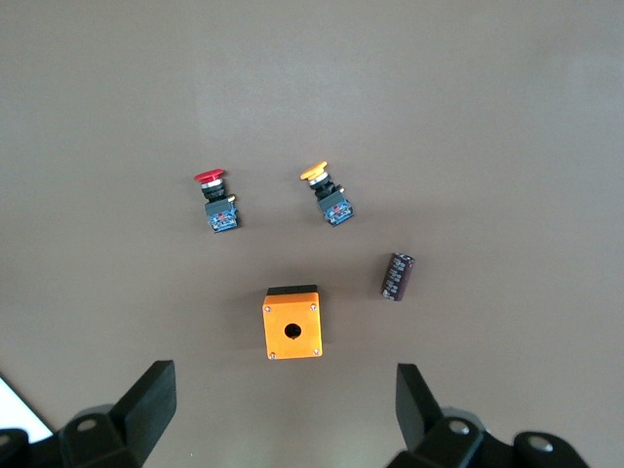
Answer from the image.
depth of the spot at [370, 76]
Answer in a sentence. I'd say 477 millimeters.
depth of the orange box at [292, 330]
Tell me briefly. Approximately 511 millimeters.
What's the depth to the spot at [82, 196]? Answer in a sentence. The spot at [82, 196] sits about 506 millimeters away.
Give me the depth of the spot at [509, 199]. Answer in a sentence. The depth is 516 millimeters.
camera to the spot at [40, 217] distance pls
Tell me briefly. Somewhere near 511 millimeters.
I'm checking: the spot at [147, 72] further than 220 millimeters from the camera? Yes.
